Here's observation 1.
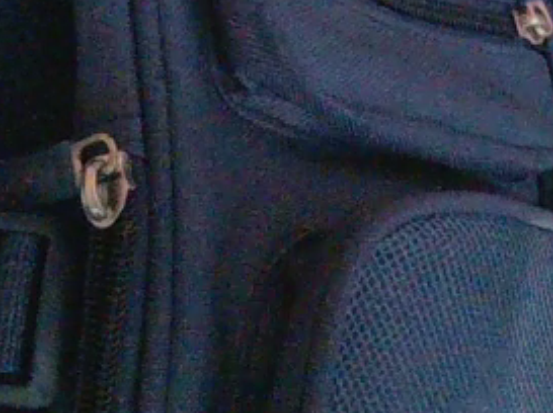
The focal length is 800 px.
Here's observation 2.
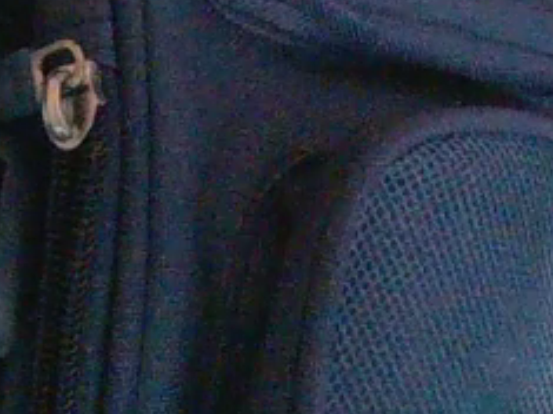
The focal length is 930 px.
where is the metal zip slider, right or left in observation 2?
left
